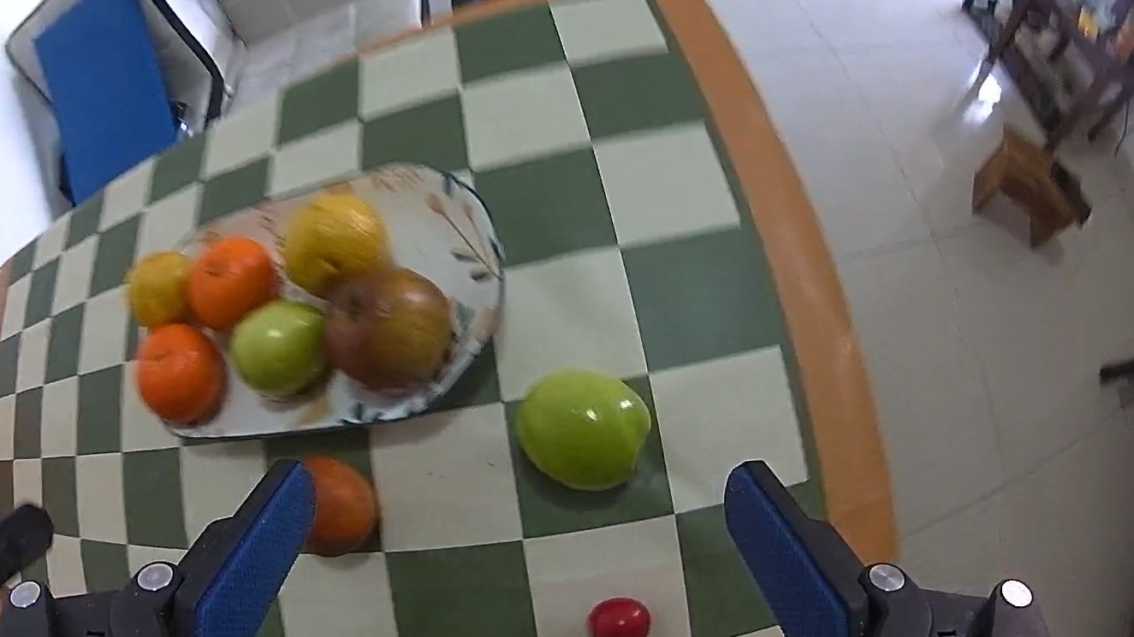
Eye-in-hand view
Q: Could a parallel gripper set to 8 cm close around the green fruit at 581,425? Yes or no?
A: Yes.
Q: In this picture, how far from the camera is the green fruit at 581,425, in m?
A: 0.225 m.
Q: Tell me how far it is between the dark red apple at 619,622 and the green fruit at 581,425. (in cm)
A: 9.8 cm.
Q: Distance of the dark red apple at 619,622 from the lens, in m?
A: 0.215 m.
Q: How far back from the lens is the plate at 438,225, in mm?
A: 304 mm.
